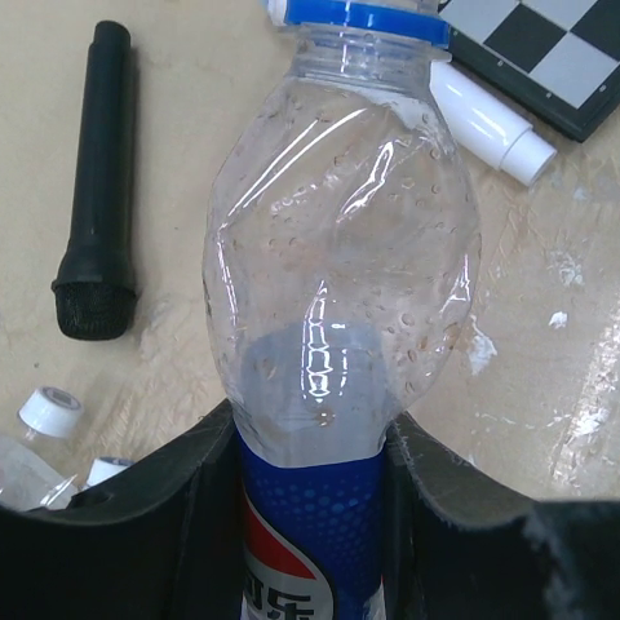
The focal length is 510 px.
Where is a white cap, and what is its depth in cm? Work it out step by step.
Position in the image: (52, 412)
Edges: (28, 399), (75, 424)
Size in the image = √((75 − 28)² + (424 − 399)²) = 53 px
Actual size ≈ 2.9 cm
Depth = focal length × actual size / size in the image = 510 × 2.9 / 53 = 27.9 cm
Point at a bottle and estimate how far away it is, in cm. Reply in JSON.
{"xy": [344, 239], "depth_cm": 8.6}
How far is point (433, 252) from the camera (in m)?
0.093
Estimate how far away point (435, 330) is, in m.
0.099
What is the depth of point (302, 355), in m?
0.088
